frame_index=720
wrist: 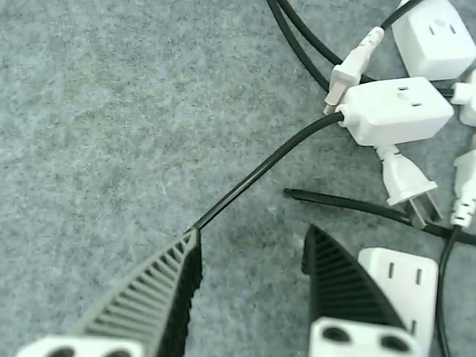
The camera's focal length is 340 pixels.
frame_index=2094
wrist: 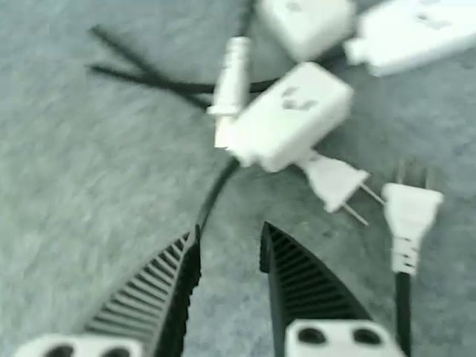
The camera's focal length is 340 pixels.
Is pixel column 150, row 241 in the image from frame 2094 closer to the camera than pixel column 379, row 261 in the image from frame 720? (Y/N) N
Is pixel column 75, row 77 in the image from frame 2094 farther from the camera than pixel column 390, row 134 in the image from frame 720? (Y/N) Y
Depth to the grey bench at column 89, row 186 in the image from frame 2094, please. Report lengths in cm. 19.2 centimetres
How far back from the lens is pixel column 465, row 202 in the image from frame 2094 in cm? 15.7 centimetres
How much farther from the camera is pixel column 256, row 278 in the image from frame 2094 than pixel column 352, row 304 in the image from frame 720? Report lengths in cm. 8.4 centimetres
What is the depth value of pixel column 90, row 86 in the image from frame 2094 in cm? 19.9 centimetres
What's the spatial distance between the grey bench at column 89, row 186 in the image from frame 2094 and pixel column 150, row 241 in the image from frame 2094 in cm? 4.9 centimetres
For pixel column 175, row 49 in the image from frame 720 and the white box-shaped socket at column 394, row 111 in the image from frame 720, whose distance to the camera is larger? Pixel column 175, row 49 in the image from frame 720
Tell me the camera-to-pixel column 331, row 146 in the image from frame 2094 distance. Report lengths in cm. 17.1 centimetres
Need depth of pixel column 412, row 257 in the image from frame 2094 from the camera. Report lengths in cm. 14.6 centimetres
